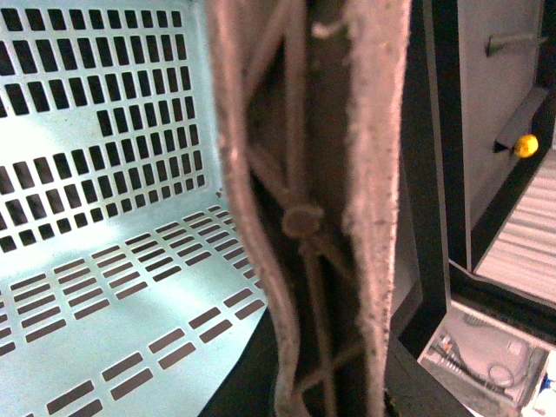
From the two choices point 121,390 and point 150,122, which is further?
point 150,122

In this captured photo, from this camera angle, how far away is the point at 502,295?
0.892 m

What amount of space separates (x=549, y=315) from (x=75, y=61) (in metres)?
1.041

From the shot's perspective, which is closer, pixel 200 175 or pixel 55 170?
pixel 55 170

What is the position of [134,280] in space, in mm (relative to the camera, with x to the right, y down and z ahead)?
(-118, 55, 284)

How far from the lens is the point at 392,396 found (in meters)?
0.065

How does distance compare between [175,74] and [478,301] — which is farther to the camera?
[478,301]

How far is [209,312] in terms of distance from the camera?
0.261m

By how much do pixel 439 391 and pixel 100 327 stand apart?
0.806 ft

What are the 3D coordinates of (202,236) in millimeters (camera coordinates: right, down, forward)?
(-71, 23, 331)

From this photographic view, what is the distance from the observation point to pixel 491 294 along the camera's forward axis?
91.3 cm

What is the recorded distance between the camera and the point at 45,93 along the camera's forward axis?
259 mm

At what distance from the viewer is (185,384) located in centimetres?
21.6

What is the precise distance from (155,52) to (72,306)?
0.218 meters

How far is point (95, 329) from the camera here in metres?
0.245

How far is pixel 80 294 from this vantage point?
27.0 cm

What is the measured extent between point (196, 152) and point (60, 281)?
0.547 ft

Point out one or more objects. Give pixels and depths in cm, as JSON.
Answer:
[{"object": "basket", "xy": [87, 234], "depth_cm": 30.8}]
